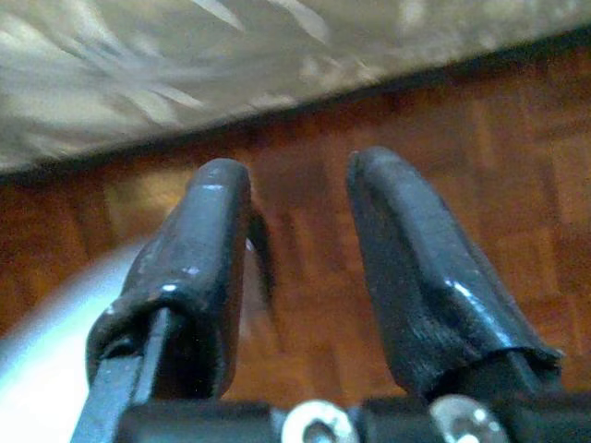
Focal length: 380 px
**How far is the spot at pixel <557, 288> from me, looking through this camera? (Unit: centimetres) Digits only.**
73.3

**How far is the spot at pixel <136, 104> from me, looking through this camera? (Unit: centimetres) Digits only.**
47.7

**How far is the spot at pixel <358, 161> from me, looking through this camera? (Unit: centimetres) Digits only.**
8.8

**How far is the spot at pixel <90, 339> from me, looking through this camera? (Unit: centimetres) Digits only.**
6.5

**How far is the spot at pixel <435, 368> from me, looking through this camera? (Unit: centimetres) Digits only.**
6.1

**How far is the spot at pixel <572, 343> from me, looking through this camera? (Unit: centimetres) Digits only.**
74.5

